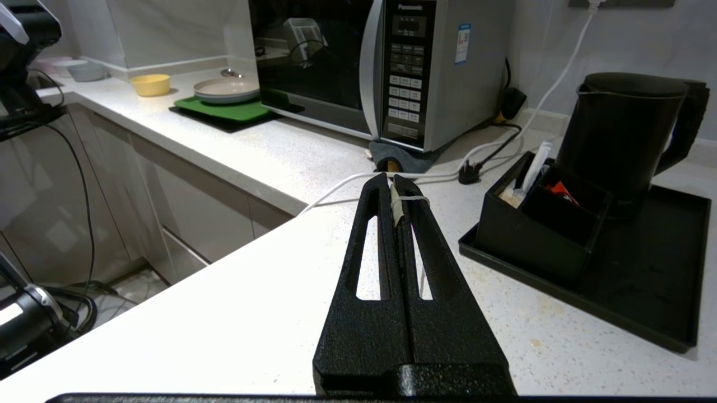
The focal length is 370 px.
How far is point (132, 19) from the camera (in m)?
1.21
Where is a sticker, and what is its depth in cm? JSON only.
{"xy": [464, 29], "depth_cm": 61.7}
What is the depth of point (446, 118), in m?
0.67
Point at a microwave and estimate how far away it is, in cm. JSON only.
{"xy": [379, 69], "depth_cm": 63.4}
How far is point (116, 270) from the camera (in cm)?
152.1
